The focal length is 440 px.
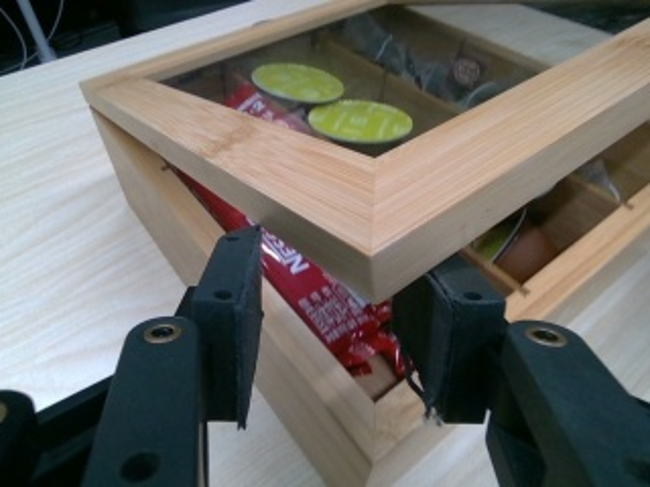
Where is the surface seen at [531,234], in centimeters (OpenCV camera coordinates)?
(9.9, -0.4, 22.1)

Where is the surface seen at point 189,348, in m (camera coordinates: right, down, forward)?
(-0.020, 0.016, 0.064)

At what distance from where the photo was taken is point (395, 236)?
7.3 cm

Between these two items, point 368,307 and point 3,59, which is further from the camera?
point 3,59

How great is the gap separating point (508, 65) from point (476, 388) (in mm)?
234

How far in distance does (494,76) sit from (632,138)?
0.078 m

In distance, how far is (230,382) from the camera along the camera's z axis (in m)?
0.076

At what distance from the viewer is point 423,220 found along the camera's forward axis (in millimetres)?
75

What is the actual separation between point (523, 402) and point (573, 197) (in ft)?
0.579

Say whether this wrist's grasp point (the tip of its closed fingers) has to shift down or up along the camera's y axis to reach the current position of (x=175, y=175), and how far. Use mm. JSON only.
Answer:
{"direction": "up", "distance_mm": 38}

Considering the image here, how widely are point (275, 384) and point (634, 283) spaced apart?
0.688 feet

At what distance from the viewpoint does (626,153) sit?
9.60 inches

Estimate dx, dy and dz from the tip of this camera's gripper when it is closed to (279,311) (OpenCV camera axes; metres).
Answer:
(-0.017, 0.015, 0.033)

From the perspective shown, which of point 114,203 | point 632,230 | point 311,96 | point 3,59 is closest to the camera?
point 632,230

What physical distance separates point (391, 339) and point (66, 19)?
7.592 feet

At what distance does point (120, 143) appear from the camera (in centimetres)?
21.3

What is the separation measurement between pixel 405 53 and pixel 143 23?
983mm

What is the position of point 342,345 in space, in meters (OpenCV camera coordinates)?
(0.006, 0.035, 0.152)

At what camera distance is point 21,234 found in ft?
0.878

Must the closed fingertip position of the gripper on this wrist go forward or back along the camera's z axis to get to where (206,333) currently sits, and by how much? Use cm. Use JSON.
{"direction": "back", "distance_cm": 4.0}

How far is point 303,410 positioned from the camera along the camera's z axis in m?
0.152

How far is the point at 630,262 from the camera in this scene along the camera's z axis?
243 millimetres

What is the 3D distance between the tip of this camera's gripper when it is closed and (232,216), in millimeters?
83

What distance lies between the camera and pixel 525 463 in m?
0.063

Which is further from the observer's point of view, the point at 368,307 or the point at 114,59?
the point at 114,59

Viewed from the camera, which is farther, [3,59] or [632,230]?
[3,59]

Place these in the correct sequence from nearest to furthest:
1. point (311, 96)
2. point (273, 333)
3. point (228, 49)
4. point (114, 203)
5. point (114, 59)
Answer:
point (273, 333) < point (311, 96) < point (228, 49) < point (114, 203) < point (114, 59)
